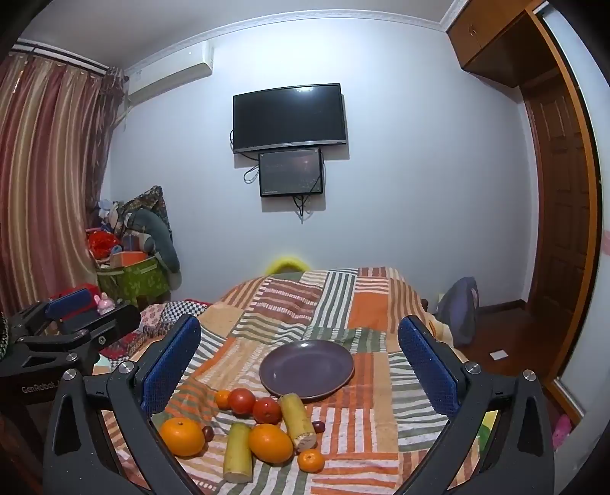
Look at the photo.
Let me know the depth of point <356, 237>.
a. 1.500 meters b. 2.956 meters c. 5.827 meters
a

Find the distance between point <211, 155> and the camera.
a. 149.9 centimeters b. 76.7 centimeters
a

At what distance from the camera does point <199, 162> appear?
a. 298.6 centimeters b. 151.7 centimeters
b

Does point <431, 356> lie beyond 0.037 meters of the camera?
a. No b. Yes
b

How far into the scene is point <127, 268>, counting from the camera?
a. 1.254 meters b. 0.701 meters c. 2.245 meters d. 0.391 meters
a

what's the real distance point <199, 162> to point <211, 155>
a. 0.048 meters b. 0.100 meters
b

